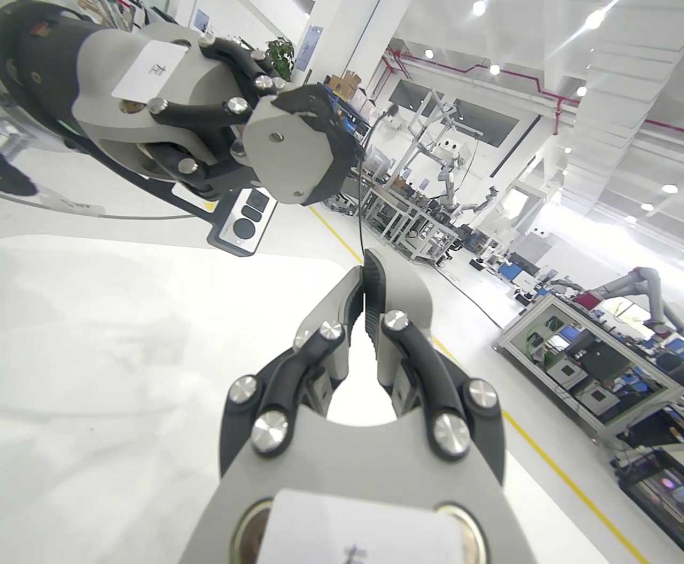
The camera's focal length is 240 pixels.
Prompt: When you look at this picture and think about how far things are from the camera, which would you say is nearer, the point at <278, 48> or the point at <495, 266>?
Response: The point at <278, 48>

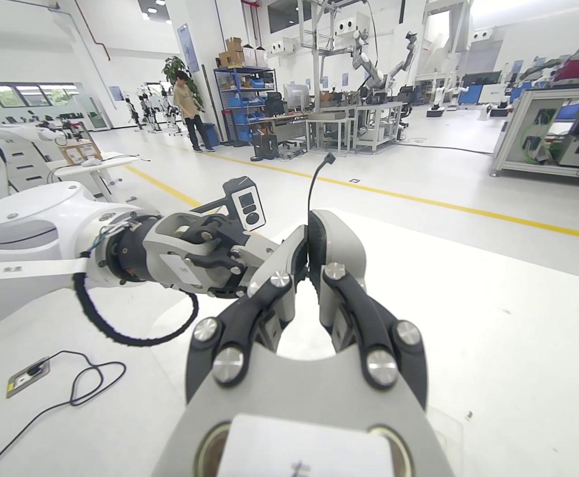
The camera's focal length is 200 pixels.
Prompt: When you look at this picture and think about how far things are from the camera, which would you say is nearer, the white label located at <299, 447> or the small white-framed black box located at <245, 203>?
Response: The white label

